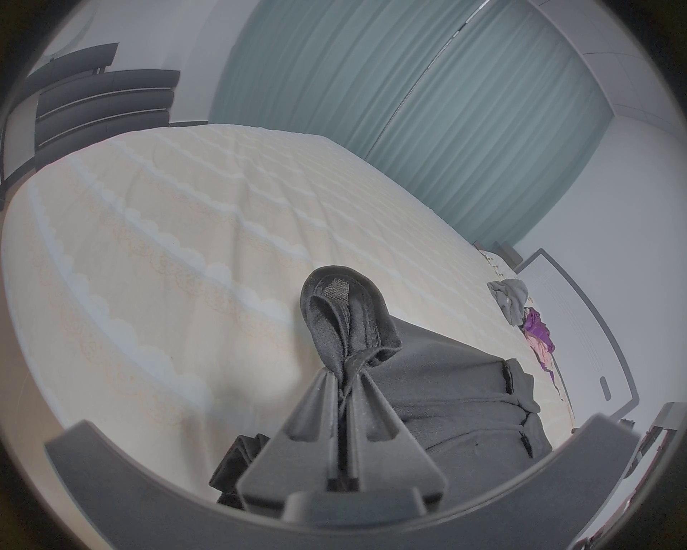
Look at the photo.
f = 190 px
1. Estimate the distance from the camera to the spot at pixel <194, 265>.
Maybe 122 mm.
2. How much more distant from the viewpoint is the spot at pixel <353, 183> than the spot at pixel <256, 372>?
Looks like 400 mm.
3. how far between the spot at pixel <298, 267> and the spot at pixel <420, 396>
I get 171 mm.
4. Between the spot at pixel <420, 396> and the spot at pixel <397, 109>, what's closest to the camera?
Should be the spot at pixel <420, 396>.
5. Can you tell if the spot at pixel <298, 267> is more than 400 mm away from the camera?
Nope.
6. distance from camera to the spot at pixel <429, 238>?
About 550 mm from the camera.
